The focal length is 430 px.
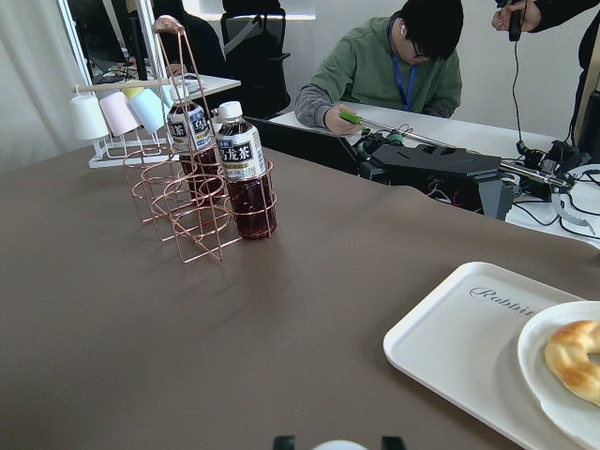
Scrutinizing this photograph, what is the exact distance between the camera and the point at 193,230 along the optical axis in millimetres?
744

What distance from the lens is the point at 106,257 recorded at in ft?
2.282

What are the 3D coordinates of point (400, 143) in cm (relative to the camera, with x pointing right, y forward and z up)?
(23.3, 101.6, 18.7)

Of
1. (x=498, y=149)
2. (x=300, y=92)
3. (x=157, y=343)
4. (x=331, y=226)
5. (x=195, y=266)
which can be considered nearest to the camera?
(x=157, y=343)

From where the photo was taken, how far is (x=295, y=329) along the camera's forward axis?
0.522 meters

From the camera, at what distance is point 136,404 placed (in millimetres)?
449

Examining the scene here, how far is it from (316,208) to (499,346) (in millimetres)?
388

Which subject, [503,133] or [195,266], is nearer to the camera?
[195,266]

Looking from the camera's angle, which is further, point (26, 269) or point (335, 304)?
point (26, 269)

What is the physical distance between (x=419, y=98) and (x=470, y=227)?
46.55 inches

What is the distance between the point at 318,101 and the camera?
152.6 cm

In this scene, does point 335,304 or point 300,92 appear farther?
point 300,92

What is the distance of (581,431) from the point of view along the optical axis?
0.379 m

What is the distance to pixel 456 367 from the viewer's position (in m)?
0.453

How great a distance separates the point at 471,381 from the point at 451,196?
49.4 cm

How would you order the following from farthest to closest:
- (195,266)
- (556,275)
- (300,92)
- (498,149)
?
(300,92) > (498,149) > (195,266) > (556,275)

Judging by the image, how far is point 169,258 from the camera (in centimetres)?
67.7

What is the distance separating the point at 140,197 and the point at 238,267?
30.2 centimetres

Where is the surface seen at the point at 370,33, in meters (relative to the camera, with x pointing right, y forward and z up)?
(0.259, 1.615, 0.710)

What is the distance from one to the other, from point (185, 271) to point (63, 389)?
8.71 inches

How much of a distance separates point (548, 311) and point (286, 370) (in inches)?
11.61

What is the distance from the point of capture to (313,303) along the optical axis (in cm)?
55.9

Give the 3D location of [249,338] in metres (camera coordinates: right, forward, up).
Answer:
(-0.061, 0.515, -0.137)
